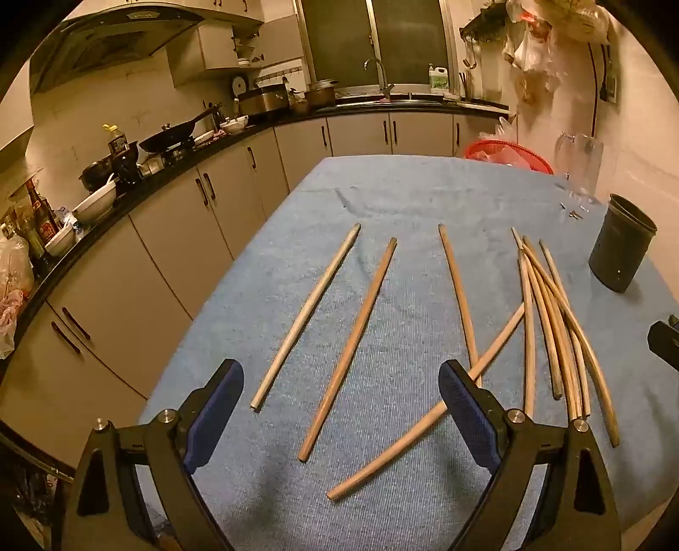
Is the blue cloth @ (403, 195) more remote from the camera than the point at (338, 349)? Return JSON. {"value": true}
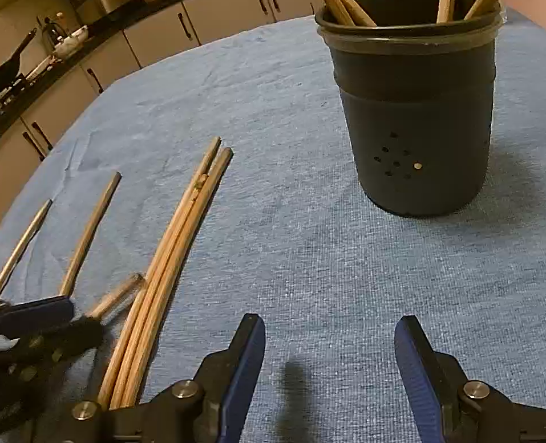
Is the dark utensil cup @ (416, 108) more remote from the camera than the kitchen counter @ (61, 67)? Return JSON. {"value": false}
